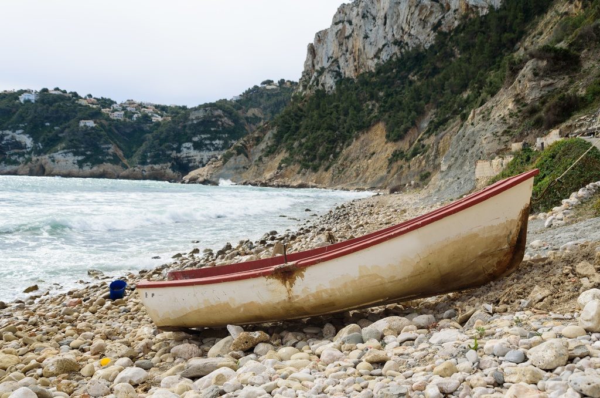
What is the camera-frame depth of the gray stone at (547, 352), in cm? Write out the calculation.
Edge pixels: (527, 354), (568, 354)
Actual size across the line of sight ≈ 24.4 cm
Size in pixels = 568 - 527 = 41 px
Focal length ≈ 380 px
Distance from the camera = focal length * actual size / size in pixels = 380 * 24.4 / 41 = 226.1 cm
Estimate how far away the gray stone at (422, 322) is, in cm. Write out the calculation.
Edge pixels: (412, 324), (435, 319)
Actual size across the line of sight ≈ 22.7 cm
Size in pixels = sqrt((435 - 412)^2 + (324 - 319)^2) = 24 px
Distance from the camera = focal length * actual size / size in pixels = 380 * 22.7 / 24 = 359.4 cm
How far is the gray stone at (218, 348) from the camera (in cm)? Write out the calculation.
Edge pixels: (206, 356), (233, 339)
Actual size across the line of sight ≈ 33.3 cm
Size in pixels = sqrt((233 - 206)^2 + (356 - 339)^2) = 32 px
Distance from the camera = focal length * actual size / size in pixels = 380 * 33.3 / 32 = 395.4 cm
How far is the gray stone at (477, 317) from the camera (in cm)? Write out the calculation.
Edge pixels: (465, 329), (484, 310)
Actual size across the line of sight ≈ 23.2 cm
Size in pixels = sqrt((484 - 465)^2 + (329 - 310)^2) = 27 px
Distance from the camera = focal length * actual size / size in pixels = 380 * 23.2 / 27 = 326.5 cm
